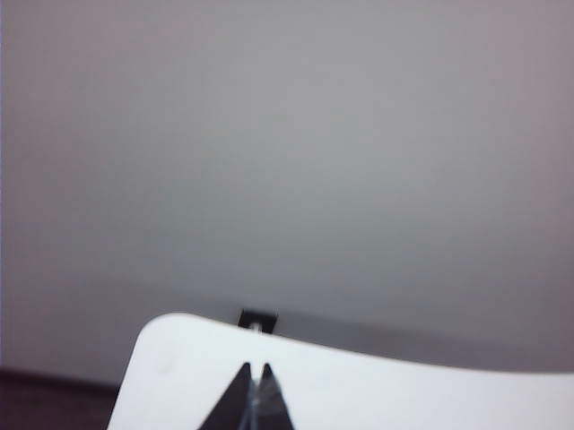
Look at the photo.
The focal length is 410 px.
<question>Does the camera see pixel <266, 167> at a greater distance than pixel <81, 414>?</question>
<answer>No.</answer>
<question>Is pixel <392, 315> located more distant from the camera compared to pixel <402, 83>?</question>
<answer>Yes.</answer>
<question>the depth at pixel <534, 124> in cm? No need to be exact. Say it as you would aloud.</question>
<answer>Seventy-five centimetres.</answer>
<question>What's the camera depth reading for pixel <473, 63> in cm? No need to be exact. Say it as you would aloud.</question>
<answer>Sixty-nine centimetres.</answer>
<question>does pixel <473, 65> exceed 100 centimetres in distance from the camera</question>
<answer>No.</answer>
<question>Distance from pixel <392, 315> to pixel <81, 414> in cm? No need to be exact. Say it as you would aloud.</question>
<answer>Eighty-four centimetres.</answer>
